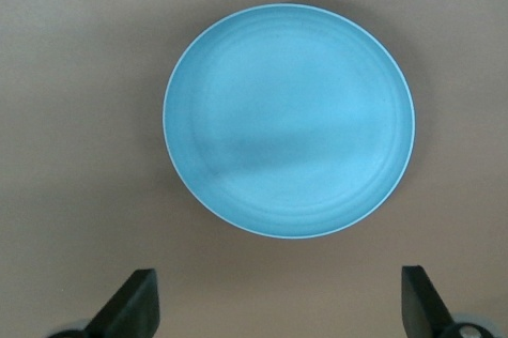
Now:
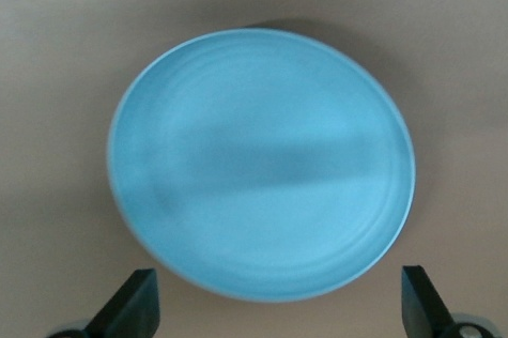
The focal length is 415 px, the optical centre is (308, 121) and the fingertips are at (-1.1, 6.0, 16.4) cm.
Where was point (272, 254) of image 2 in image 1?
[291, 202]
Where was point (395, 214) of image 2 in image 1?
[396, 162]
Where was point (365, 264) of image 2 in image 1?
[369, 209]
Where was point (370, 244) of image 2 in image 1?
[374, 192]
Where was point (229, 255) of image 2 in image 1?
[256, 203]
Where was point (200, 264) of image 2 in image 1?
[232, 212]
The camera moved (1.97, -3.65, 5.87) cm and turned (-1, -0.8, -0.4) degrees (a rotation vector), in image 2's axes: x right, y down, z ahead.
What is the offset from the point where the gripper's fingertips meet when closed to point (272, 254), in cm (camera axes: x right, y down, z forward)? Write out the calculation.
In image 1: (291, 202)
Lens distortion: small
Without the rotation = (291, 202) rotated by (1, 0.8, 0.4) degrees = (296, 194)
Parallax in y = 194 - 254 = -60 px
Pixels from centre = 194 - 121 = 73 px
Depth = (focal length · move down - pixels from centre · move ahead) / parallax = (415 · (-3.65) - 73 · 5.87) / (-60) = (-1514.75 - 428.51) / (-60) = -1943.26 / (-60) = 32.4 cm
Right of the camera = (x - centre x) · depth / focal length = (272 - 308) · 32.4 / 415 = -2.8 cm
Down from the camera = (y - centre y) · depth / focal length = (254 - 121) · 32.4 / 415 = 10.4 cm
Offset = (right, down, depth) - fingertips = (-2.8, 10.4, 32.4) - (-1.1, 6.0, 16.4) = (-1.7, 4.4, 16.0) cm
Between the fingers? no
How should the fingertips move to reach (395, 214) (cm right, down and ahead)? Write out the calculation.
In image 1: (396, 162)
Lens distortion: small
Without the rotation = (396, 162) rotated by (1, 0.8, 0.4) degrees = (402, 155)
Parallax in y = 155 - 214 = -59 px
Pixels from centre = 155 - 121 = 34 px
Depth = (focal length · move down - pixels from centre · move ahead) / parallax = (415 · (-3.65) - 34 · 5.87) / (-59) = (-1514.75 - 199.58) / (-59) = -1714.33 / (-59) = 29.1 cm
Right of the camera = (x - centre x) · depth / focal length = (395 - 308) · 29.1 / 415 = 6.1 cm
Down from the camera = (y - centre y) · depth / focal length = (214 - 121) · 29.1 / 415 = 6.5 cm
Offset = (right, down, depth) - fingertips = (6.1, 6.5, 29.1) - (-1.1, 6.0, 16.4) = (7.2, 0.5, 12.7) cm
Between the fingers? no
